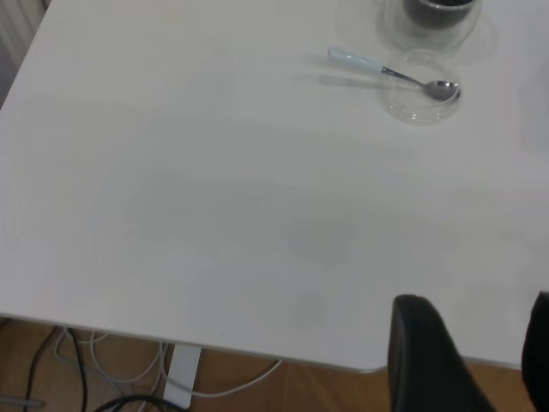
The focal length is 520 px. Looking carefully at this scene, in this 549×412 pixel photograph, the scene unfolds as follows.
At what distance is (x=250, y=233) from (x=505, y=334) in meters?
0.246

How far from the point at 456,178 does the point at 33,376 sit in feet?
4.039

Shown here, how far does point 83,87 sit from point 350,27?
30.4 centimetres

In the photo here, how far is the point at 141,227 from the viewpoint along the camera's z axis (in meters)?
0.501

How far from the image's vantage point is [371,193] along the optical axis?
0.521 m

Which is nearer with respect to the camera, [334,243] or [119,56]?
[334,243]

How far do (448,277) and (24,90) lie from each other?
1.545ft

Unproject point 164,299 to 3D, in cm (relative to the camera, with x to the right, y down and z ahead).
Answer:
(-10.4, 7.8, 47.3)

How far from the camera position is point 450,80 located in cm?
57.8

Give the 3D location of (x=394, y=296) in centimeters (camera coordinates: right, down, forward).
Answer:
(10.3, 7.7, 47.8)

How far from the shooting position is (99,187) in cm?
51.7

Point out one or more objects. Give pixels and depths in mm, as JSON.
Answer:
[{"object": "wooden floor", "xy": [283, 390], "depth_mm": 1316}]

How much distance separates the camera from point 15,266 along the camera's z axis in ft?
1.581

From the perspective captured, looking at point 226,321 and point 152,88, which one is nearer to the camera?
point 226,321

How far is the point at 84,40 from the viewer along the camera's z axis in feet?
1.935

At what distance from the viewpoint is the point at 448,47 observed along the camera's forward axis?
59.6cm

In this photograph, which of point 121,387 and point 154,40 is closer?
point 154,40

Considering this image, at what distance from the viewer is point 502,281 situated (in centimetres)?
48.7
